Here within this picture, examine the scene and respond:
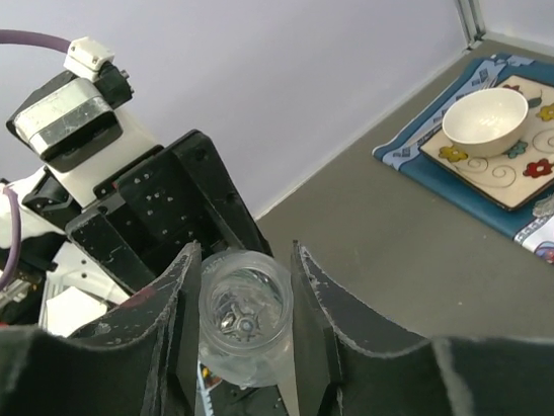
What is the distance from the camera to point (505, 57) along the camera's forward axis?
2.477 feet

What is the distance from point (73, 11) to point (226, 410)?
2.193 feet

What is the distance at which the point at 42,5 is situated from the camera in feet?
1.900

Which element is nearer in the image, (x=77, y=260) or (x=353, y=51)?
(x=77, y=260)

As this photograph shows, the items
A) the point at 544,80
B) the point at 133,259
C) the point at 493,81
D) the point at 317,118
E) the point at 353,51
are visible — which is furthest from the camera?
the point at 317,118

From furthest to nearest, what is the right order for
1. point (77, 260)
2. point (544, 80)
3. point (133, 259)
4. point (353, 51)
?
point (353, 51)
point (544, 80)
point (77, 260)
point (133, 259)

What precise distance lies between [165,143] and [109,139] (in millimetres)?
576

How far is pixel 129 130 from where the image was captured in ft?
0.733

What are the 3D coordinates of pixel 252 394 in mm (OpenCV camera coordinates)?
(-38, 286, 613)

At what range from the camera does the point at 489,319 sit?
1.670ft

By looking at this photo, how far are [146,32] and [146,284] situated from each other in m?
0.566

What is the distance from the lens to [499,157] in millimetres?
622

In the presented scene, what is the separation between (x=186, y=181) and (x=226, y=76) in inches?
21.76

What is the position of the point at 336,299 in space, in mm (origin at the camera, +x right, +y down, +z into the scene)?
(14, 21, 95)

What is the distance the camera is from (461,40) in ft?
2.891

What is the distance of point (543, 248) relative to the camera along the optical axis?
51.7 centimetres

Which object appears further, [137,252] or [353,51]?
[353,51]

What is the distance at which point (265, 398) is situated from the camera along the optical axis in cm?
59.9

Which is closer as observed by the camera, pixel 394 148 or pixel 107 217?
pixel 107 217

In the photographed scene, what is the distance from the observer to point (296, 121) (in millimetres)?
845

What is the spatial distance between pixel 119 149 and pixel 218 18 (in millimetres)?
546

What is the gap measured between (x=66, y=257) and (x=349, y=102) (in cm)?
63.2

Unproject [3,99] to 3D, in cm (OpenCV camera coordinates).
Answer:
(-45.3, -17.9, 62.8)
